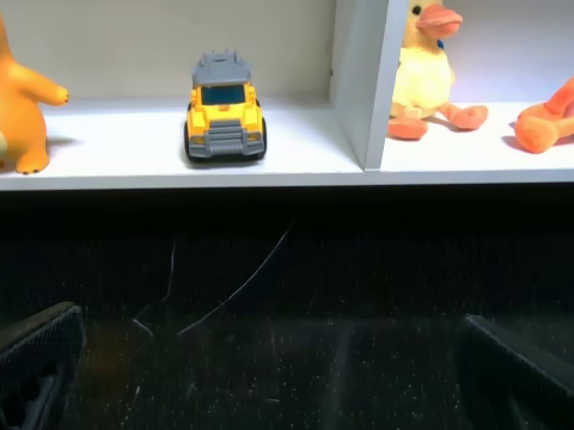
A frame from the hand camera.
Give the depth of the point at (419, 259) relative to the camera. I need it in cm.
36.3 centimetres

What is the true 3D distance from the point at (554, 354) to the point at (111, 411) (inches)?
11.7 inches

